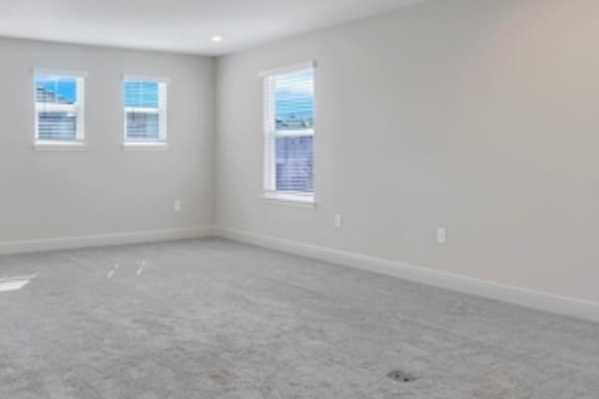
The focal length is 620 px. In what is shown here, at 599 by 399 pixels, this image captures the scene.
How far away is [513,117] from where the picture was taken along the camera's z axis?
16.6 ft

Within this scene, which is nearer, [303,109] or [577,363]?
[577,363]

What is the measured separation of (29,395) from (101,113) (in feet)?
16.1

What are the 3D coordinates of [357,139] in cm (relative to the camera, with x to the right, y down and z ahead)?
(54, -61, 631)

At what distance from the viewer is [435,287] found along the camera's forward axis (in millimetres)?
5571

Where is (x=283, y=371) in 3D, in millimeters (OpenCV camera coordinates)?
(-106, 897, 3340)

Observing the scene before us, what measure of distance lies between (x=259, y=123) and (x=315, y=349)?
13.8ft

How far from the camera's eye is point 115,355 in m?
3.47

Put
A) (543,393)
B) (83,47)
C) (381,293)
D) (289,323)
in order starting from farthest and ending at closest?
(83,47)
(381,293)
(289,323)
(543,393)

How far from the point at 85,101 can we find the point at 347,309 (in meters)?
4.22

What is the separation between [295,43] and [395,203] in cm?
224

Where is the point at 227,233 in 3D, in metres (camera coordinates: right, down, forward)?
(-0.99, 0.44, 8.16)

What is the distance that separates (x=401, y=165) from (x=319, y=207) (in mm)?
1194

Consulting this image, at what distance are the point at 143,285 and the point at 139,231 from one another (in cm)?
252

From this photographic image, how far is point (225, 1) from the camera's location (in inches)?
205

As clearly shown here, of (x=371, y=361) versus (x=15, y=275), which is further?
(x=15, y=275)

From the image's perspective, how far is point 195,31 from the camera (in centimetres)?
640

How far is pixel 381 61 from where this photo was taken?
602cm

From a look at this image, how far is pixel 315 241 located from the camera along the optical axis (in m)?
6.85

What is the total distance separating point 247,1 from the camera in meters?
5.24

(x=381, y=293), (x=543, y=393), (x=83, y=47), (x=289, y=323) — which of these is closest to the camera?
(x=543, y=393)

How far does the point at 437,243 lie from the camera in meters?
5.65
